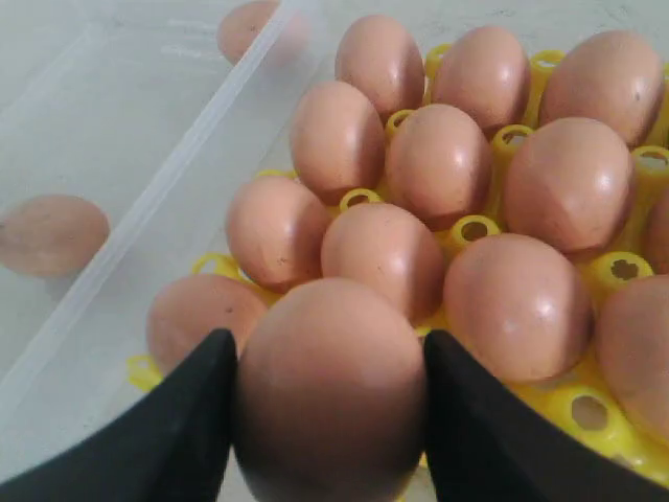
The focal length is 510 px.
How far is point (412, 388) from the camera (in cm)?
9.7
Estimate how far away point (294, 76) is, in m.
0.31
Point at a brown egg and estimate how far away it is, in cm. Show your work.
Location: (329, 387)
Opposite edges: (237, 390), (424, 390)
Apparent span = 424 - 237 = 187 px
True span: about 3.6 cm
Depth = focal length * true span / apparent span = 510 * 3.6 / 187 = 9.8 cm
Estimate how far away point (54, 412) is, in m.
0.21
